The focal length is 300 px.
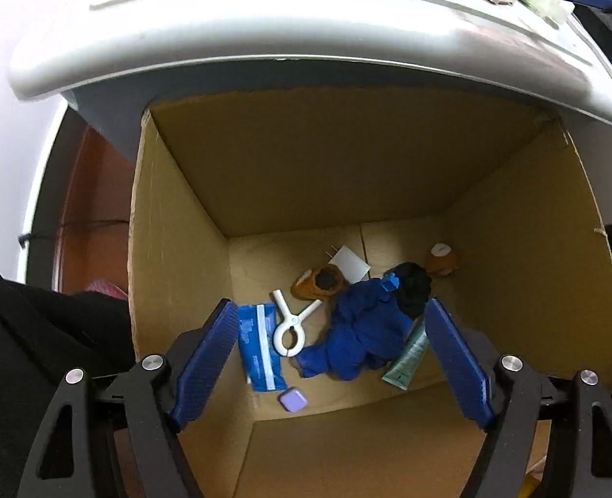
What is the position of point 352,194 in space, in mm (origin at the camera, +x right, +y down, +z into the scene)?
(54, -64, 342)

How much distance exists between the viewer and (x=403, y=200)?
1.245 ft

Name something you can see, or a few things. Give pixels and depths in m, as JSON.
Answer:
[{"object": "open cardboard box", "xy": [526, 262], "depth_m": 0.275}]

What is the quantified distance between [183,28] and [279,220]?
298 mm

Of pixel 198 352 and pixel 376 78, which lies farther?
pixel 376 78

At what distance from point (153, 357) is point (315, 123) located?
0.602ft

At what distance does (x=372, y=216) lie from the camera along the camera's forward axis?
0.431 meters

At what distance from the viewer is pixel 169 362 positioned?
0.077 m

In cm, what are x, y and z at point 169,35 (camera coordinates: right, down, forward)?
(-7.5, -10.8, 11.5)

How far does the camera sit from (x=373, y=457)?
0.761 feet

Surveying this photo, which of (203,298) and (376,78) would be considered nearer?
(376,78)

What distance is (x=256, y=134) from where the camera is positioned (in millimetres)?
207

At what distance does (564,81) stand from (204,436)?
38.8 cm

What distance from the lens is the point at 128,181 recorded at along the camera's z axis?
0.471m

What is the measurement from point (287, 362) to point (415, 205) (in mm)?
290

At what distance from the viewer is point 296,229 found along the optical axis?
0.444 m

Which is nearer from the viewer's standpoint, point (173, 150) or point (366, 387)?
point (173, 150)

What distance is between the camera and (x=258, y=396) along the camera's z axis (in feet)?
1.291
